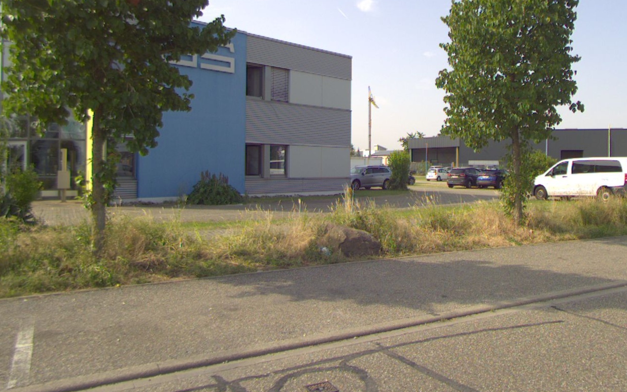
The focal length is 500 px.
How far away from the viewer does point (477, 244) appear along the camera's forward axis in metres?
8.75

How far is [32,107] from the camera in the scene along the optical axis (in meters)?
6.77

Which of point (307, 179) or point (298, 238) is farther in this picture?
point (307, 179)

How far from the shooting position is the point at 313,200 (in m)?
19.2

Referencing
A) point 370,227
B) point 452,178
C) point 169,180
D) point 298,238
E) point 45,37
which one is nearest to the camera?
point 45,37

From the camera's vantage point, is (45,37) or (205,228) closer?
(45,37)

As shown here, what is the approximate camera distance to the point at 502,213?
1087 cm

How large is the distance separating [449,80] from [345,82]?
1615cm

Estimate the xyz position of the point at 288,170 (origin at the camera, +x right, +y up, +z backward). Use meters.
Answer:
(-1.12, 1.15, -23.21)

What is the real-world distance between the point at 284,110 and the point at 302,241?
15.5m

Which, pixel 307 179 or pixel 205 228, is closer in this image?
pixel 205 228

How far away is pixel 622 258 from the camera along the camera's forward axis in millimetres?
7842

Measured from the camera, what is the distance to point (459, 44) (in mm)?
10389

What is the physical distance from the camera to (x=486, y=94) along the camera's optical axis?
382 inches

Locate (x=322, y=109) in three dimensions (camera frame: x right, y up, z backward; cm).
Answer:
(46, 411, -2443)

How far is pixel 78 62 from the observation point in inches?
251

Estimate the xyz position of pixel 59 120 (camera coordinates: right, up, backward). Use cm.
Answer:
(-346, 100, -697)

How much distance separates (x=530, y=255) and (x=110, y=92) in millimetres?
6680

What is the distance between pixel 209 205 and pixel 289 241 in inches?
353

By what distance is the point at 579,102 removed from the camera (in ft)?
33.1

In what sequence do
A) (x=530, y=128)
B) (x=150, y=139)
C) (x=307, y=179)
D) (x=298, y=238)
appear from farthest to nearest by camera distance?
(x=307, y=179)
(x=530, y=128)
(x=298, y=238)
(x=150, y=139)

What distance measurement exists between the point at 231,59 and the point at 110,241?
49.2 ft

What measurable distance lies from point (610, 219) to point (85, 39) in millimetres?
11826
